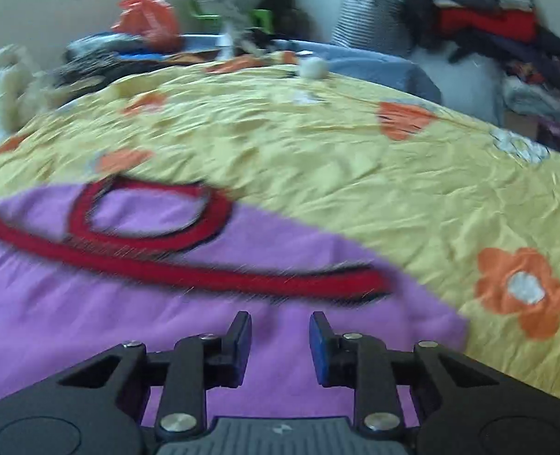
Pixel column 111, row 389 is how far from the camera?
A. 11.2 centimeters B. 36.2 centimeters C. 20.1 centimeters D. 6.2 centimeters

D. 6.2 centimeters

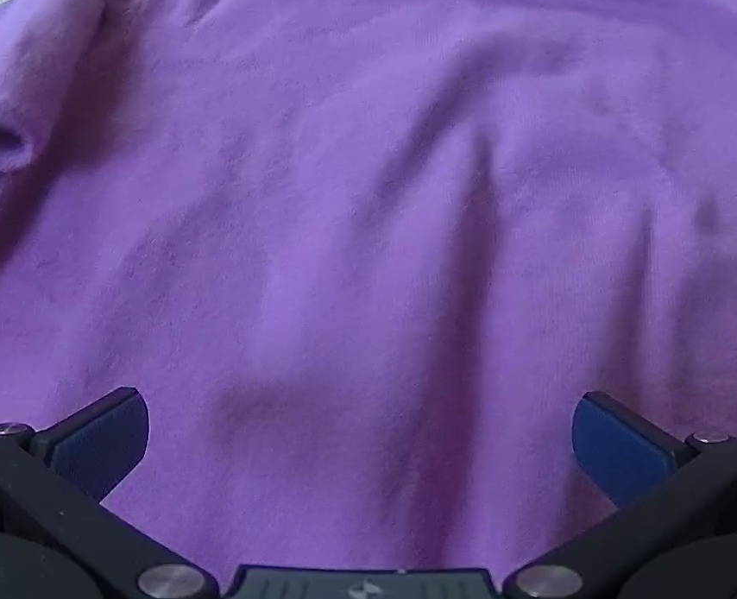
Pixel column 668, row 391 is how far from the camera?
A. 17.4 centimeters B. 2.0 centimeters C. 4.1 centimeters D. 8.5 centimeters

A. 17.4 centimeters

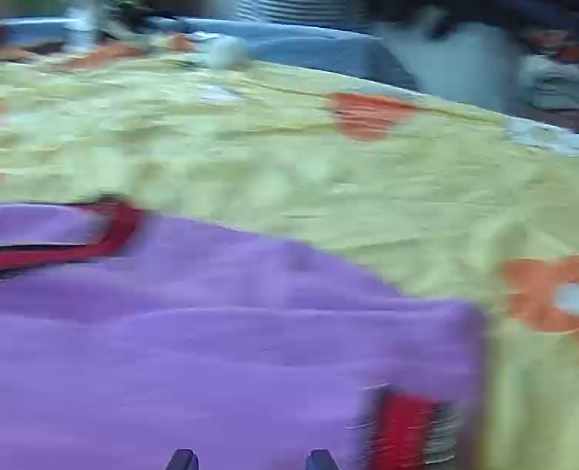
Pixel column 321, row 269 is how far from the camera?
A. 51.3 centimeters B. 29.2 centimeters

B. 29.2 centimeters

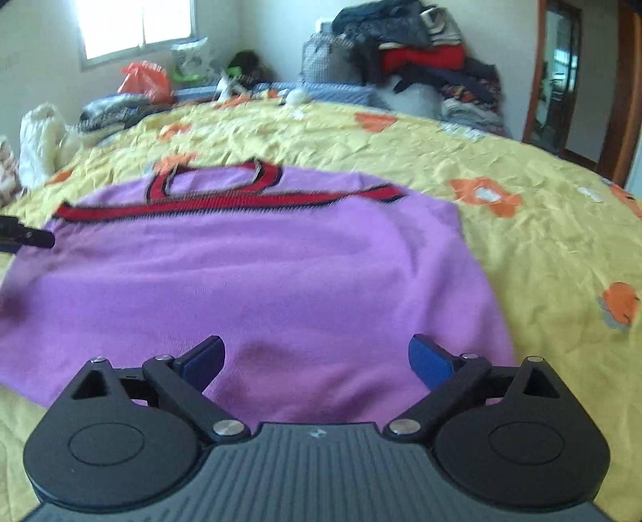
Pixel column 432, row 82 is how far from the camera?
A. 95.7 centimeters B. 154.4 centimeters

B. 154.4 centimeters

